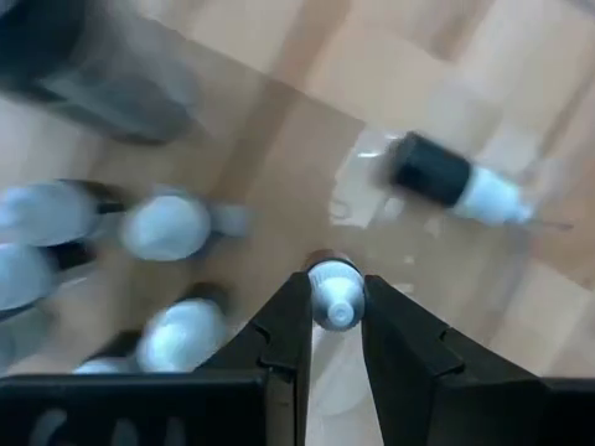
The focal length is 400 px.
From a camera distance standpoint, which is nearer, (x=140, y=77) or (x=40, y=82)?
(x=40, y=82)

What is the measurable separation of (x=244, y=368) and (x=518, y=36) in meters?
0.147

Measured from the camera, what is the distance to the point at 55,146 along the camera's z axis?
0.450ft

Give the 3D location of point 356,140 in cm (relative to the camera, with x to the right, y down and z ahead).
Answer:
(2.1, -2.9, 14.0)

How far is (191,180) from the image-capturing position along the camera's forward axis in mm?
139

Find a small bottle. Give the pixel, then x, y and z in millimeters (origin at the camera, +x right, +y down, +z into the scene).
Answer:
[335, 295], at (10, 19, 103)

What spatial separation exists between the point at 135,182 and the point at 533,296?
0.149 metres

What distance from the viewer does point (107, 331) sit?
0.464 ft

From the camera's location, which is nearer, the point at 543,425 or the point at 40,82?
the point at 543,425

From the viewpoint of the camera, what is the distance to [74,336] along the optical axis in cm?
14.1

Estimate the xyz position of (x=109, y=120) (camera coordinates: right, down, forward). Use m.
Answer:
(-0.046, -0.025, 0.099)

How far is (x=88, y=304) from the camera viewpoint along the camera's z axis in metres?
0.141

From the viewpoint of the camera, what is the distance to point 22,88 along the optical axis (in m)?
0.069

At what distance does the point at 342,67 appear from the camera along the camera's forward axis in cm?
13.9

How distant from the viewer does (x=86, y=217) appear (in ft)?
0.342

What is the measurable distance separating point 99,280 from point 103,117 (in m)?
0.068

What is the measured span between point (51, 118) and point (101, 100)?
0.066 m

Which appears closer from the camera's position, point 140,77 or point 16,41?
point 16,41
